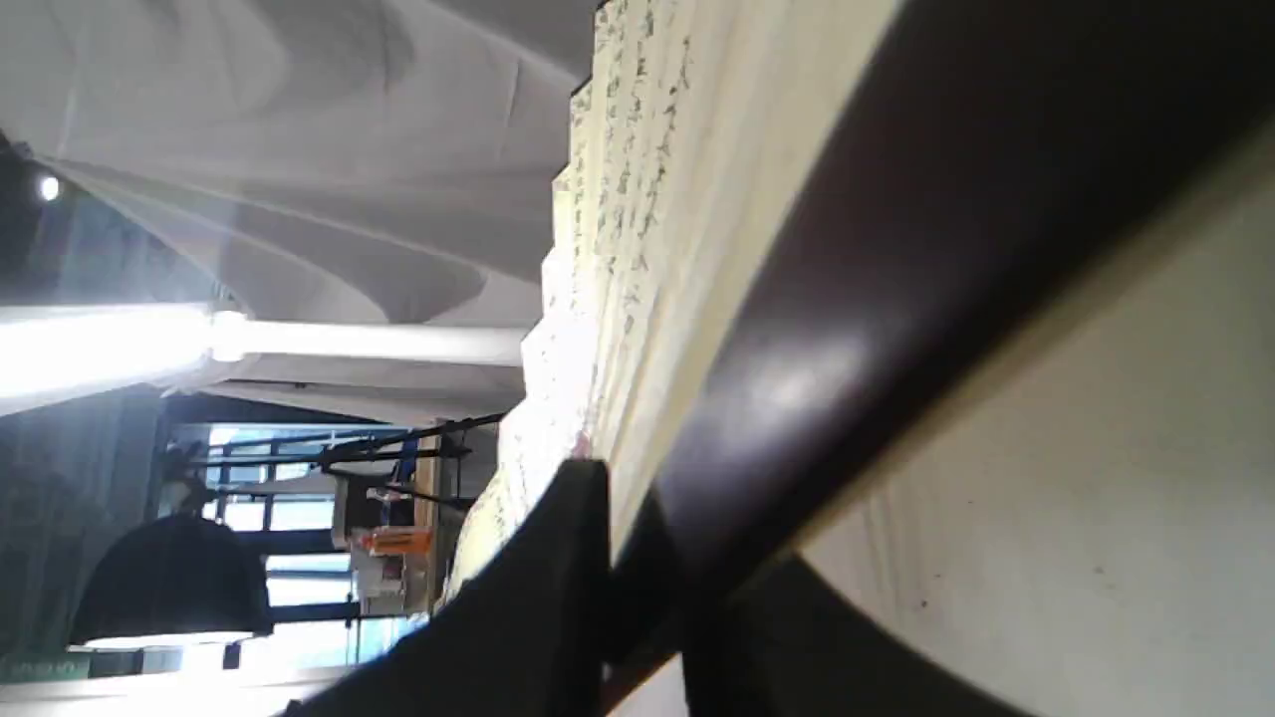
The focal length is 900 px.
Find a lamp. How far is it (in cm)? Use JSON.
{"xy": [174, 594], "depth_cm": 346.1}
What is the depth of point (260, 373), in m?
2.93
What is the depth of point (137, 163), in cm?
194.8
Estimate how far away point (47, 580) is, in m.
4.36
